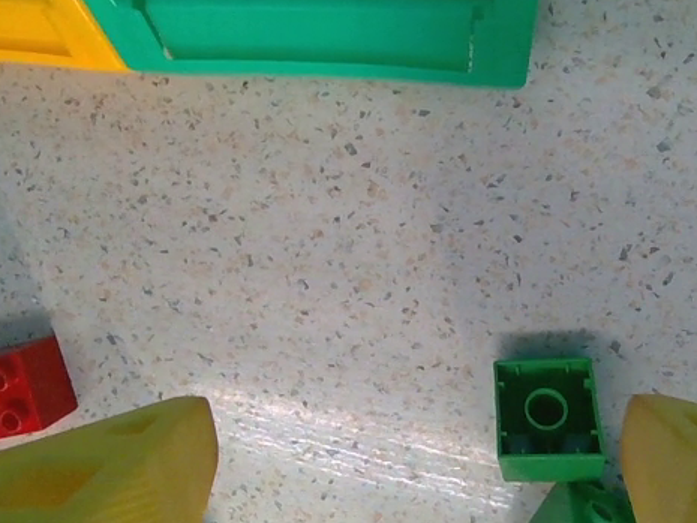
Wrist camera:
If the box drawn around the red lego near x=8, y=393 is expanded until it covers the small bright green one-stud brick near x=547, y=412 too, which vertical edge of the box stays where it was, the right or left one?
[1] right
[2] left
2
If you tore the picture into two strips with a vertical tear separating the small bright green one-stud brick near x=547, y=412 from the red lego near x=8, y=393, which strip would the small bright green one-stud brick near x=547, y=412 be on, the right or left strip?
[1] left
[2] right
2
